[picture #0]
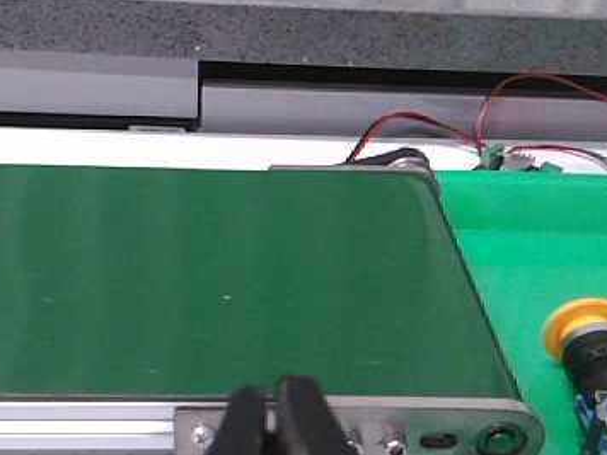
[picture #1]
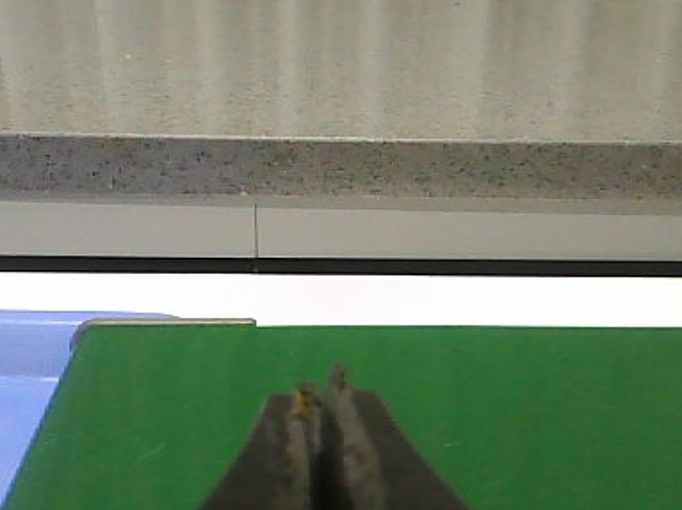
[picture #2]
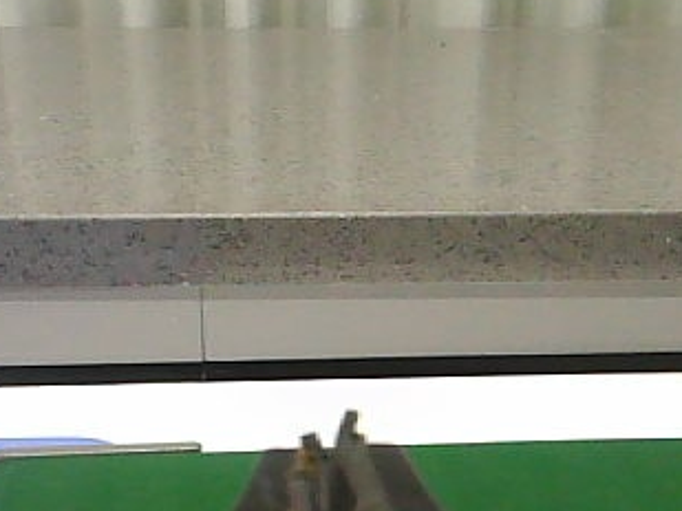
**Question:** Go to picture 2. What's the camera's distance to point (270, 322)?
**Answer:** around 55.2 cm

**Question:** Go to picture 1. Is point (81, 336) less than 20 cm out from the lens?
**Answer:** no

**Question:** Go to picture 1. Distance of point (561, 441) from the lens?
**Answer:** around 30.3 cm

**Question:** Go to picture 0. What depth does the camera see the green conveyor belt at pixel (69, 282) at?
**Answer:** around 29.9 cm

